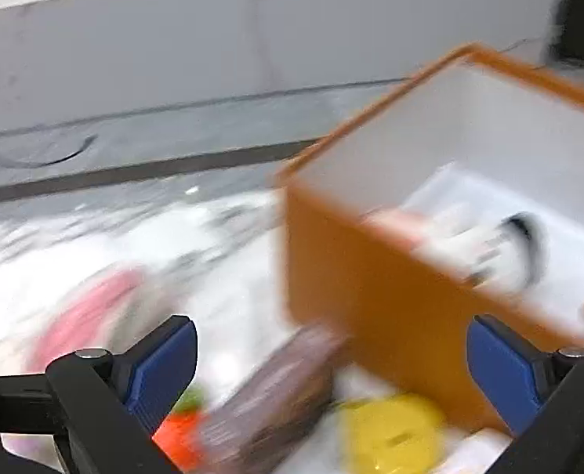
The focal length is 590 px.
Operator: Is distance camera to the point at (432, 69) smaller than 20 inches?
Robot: Yes
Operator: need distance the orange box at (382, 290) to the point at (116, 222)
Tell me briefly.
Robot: The distance is about 9.5 inches.
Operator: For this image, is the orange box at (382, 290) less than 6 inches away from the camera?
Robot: No
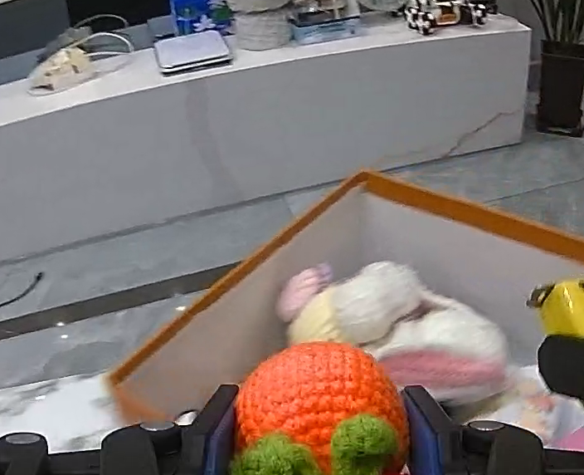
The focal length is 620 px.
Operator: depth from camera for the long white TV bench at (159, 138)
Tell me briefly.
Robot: Its depth is about 47.3 inches.
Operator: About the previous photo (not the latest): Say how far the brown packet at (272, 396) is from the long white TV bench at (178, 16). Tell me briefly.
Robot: That's roughly 41.2 inches.
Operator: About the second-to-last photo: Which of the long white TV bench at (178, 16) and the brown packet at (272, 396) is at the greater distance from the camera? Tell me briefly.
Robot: Farther: the long white TV bench
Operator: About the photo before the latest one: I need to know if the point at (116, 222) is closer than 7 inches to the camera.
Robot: No
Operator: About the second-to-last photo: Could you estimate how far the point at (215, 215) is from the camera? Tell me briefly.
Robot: Around 17.3 inches.
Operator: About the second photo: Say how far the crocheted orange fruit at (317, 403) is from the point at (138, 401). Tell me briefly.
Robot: About 6.2 inches apart.
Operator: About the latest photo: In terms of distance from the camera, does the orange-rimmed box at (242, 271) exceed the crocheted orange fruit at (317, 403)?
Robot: Yes
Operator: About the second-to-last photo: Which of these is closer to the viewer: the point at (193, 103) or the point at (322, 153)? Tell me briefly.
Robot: That's the point at (322, 153).
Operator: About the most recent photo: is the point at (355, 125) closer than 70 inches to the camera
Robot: Yes
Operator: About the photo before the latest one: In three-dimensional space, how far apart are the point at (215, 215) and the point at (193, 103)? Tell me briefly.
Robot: approx 36.0 inches
